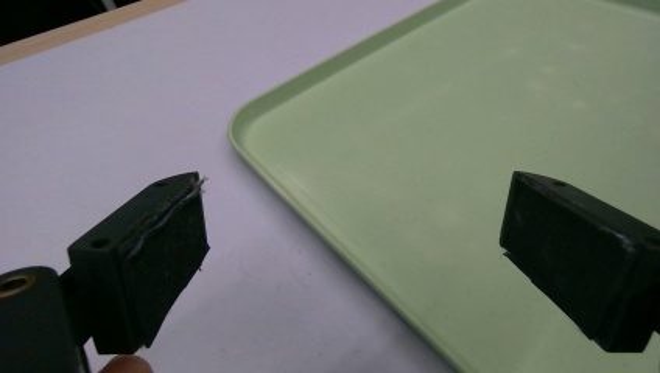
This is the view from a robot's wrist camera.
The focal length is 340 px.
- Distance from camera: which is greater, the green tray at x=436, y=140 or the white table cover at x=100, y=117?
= white table cover
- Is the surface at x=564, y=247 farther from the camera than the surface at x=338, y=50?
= No.
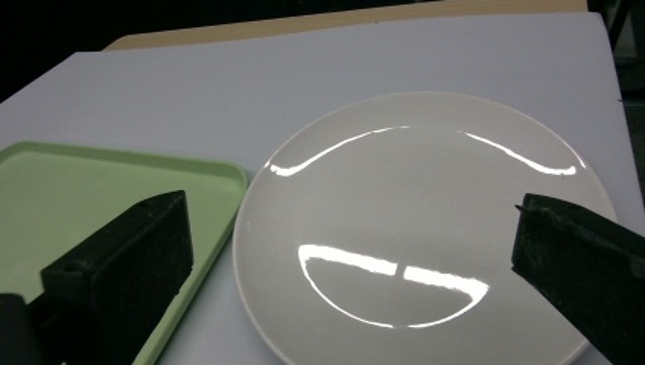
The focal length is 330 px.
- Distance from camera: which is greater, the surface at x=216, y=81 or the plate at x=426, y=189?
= surface at x=216, y=81
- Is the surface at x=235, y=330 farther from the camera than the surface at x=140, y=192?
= No.
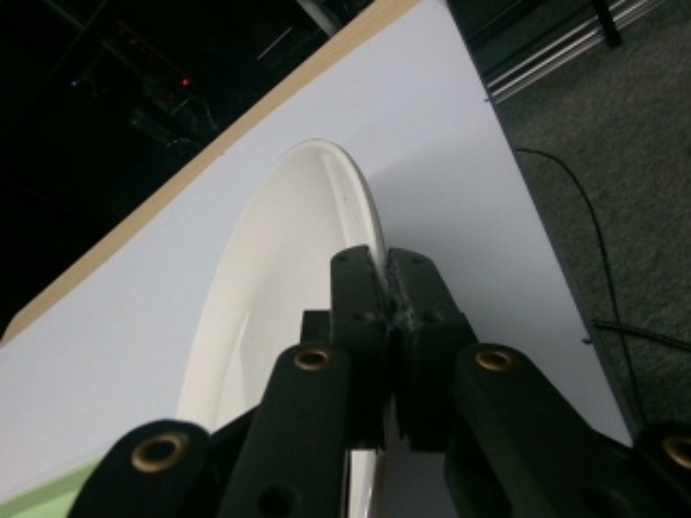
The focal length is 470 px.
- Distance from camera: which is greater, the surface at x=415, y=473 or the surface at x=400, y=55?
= surface at x=400, y=55
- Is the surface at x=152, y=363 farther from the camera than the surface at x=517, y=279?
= Yes.
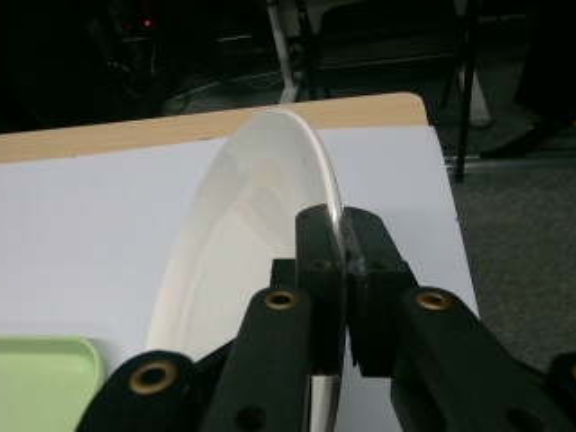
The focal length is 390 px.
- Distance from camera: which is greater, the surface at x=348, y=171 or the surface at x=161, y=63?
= surface at x=161, y=63
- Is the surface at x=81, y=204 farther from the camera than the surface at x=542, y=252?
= No.
